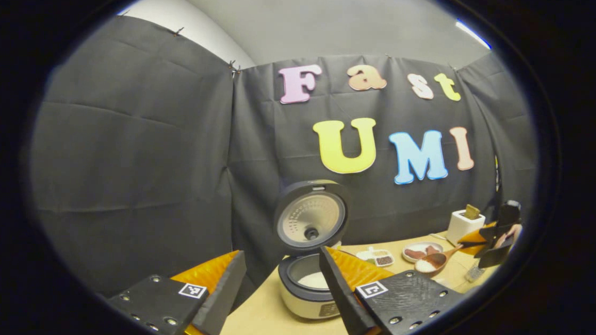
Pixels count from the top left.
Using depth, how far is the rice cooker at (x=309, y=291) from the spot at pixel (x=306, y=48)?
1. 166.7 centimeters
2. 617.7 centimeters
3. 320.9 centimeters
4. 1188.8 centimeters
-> 3.
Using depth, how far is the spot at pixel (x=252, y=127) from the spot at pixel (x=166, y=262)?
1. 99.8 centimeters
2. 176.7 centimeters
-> 1.
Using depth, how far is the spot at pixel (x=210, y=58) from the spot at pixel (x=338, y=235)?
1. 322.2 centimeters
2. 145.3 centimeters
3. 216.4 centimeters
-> 2.
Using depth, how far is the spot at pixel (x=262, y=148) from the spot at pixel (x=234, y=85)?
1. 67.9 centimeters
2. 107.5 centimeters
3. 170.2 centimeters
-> 1.
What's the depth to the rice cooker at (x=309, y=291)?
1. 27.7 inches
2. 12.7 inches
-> 2.
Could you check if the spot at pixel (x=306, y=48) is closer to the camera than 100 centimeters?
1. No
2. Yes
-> 1.
